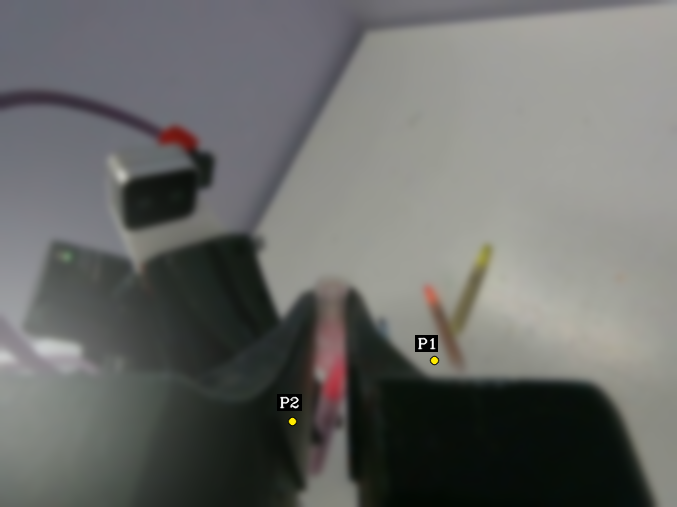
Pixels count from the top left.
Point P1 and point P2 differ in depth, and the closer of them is point P2.
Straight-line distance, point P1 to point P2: 406 millimetres.
